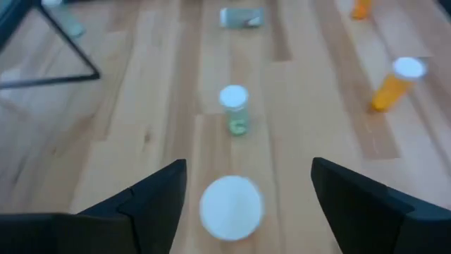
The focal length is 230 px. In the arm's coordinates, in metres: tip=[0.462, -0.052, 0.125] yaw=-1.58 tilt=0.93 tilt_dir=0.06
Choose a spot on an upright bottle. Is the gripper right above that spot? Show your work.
Upright bottle: pixel (231, 207)
Where the gripper would land: (250, 205)
Gap right in the image ≈ -0.014 m
Gap up in the image ≈ 0.000 m
Image right, in the arm's axes = (cos(yaw), sin(yaw)) = (cos(-1.58), sin(-1.58)) = (-0.009, -1.000)
Image up, in the arm's axes = (-sin(yaw), cos(yaw)) = (1.000, -0.009)
Move = gap right · image right + gap up · image up = -0.014 · (-0.009, -1.000) + 0.000 · (1.000, -0.009) = (0.000, 0.014) m
New position = tip + move = (0.462, -0.052) + (0.000, 0.014) = (0.462, -0.038) m
Distance to move = √(0.000² + 0.014²) = 0.014 m
Lined up (within 0.02 m)? 0.014 < 0.02, so yes
